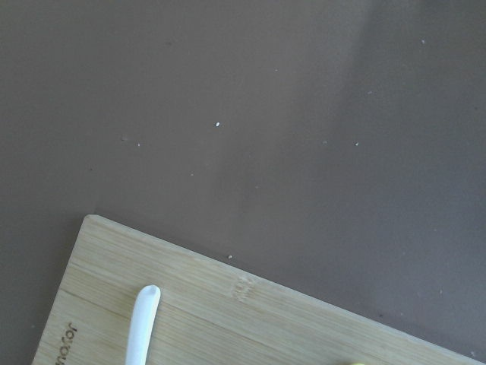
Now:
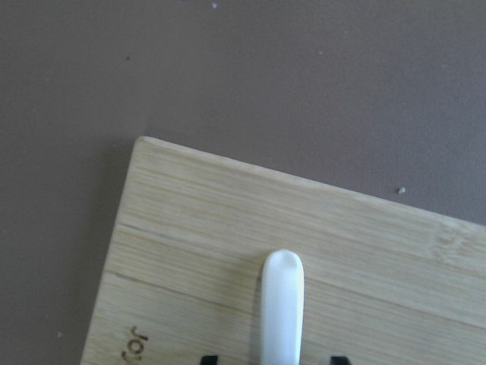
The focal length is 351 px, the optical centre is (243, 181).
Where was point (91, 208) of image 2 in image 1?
[60, 252]
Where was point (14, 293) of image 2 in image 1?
[12, 299]
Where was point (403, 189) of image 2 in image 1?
[231, 256]
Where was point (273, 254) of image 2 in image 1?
[146, 286]
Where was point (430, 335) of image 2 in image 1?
[228, 343]
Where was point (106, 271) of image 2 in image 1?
[60, 288]
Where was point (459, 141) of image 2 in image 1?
[263, 230]
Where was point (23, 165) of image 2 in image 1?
[28, 223]
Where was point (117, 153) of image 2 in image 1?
[78, 221]
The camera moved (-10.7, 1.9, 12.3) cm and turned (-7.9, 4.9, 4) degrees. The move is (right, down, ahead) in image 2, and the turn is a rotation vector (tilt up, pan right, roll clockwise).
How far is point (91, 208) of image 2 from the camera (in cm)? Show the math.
In image 1: (60, 252)
Lens distortion: small
Corrected for the turn = (60, 252) rotated by (7.9, -4.9, -4) degrees = (28, 219)
Shift in x = 28 − 91 = -63 px
Pixels from centre = 28 − 243 = -215 px
Depth = (focal length × move right − pixels from centre × move ahead) / shift = (351 × (-10.7) − (-215) × 12.3) / (-63) = (-3755.7 − (-2644.5)) / (-63) = -1111.2 / (-63) = 17.6 cm
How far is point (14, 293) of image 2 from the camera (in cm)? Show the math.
In image 1: (12, 299)
Lens distortion: small
Corrected for the turn = (12, 299) rotated by (7.9, -4.9, -4) degrees = (-16, 270)
Shift in x = -16 − 14 = -30 px
Pixels from centre = -16 − 243 = -259 px
Depth = (focal length × move right − pixels from centre × move ahead) / shift = (351 × (-10.7) − (-259) × 12.3) / (-30) = (-3755.7 − (-3185.7)) / (-30) = -570 / (-30) = 19.0 cm
